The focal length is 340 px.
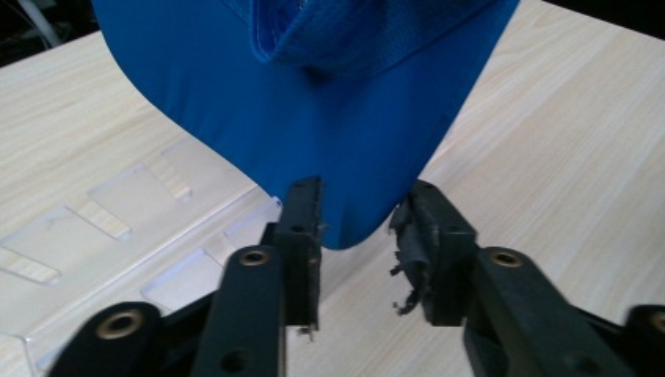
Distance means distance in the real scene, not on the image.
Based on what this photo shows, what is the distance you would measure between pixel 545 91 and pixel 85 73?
17.42 inches

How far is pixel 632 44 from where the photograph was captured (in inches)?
13.25

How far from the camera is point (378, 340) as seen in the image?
0.593ft

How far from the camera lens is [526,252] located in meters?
0.206

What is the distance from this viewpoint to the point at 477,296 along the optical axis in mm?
71

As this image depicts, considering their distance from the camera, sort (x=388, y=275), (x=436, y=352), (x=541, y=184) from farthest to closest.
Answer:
1. (x=541, y=184)
2. (x=388, y=275)
3. (x=436, y=352)

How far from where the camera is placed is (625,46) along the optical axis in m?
0.335

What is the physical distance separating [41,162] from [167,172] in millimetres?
107

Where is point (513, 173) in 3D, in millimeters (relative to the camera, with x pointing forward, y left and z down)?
(243, -132, -10)

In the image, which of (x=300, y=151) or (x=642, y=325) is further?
(x=300, y=151)

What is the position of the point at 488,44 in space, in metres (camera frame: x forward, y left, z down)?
(0.089, -0.042, -0.038)

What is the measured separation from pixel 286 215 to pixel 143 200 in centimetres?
14.2

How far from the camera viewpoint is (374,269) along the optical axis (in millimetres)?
205

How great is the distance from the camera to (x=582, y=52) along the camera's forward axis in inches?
13.07

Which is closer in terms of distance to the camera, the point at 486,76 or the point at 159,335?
the point at 159,335

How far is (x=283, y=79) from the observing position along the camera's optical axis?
0.438ft

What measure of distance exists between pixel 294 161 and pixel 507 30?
0.336 m

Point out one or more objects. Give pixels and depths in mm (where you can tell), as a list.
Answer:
- clear stand (118,228)
- blue brim (314,110): 130 mm
